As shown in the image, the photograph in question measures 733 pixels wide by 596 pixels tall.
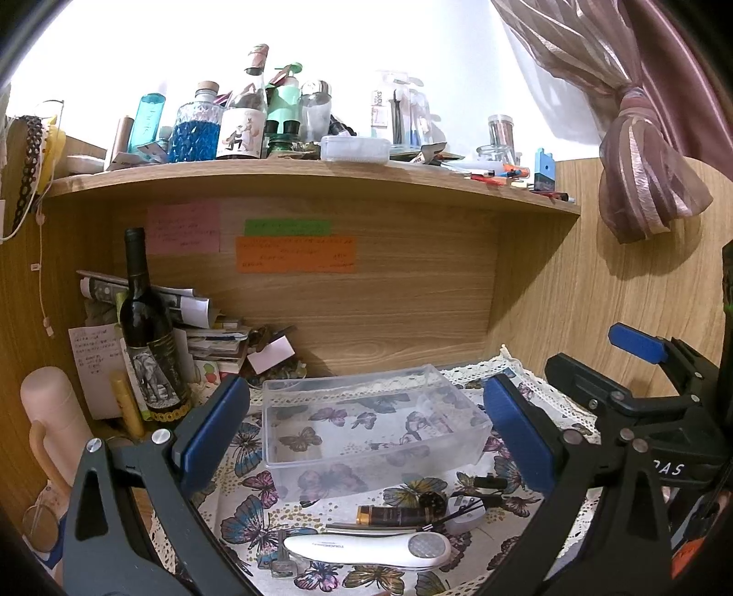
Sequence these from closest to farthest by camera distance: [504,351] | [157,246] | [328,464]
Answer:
[328,464] → [157,246] → [504,351]

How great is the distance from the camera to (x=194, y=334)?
0.347 m

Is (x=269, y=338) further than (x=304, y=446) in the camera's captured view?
Yes

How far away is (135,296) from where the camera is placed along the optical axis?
0.814ft

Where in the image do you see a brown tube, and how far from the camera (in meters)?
(390,514), 0.227 meters

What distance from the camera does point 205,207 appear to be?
0.400 meters

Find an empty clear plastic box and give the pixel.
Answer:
[371,426]

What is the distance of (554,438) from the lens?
0.207ft

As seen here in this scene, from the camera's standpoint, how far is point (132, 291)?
0.247m

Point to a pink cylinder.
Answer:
(50, 421)

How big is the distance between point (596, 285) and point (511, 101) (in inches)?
18.86

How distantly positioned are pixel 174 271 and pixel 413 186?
41.1cm

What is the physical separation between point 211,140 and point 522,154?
0.579m

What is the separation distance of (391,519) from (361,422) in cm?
18.3

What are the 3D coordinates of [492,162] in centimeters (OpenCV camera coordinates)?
(17.3, -18.3, 33.0)

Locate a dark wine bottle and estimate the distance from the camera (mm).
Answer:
(149,339), 252 mm

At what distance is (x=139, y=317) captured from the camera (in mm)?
247

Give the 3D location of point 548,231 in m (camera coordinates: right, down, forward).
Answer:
(0.329, -0.118, 0.425)

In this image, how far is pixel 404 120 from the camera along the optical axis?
41.6cm

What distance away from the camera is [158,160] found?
0.758ft

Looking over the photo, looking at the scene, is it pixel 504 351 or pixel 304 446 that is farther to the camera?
pixel 504 351

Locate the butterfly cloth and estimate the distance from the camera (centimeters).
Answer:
[247,509], 21.6 centimeters
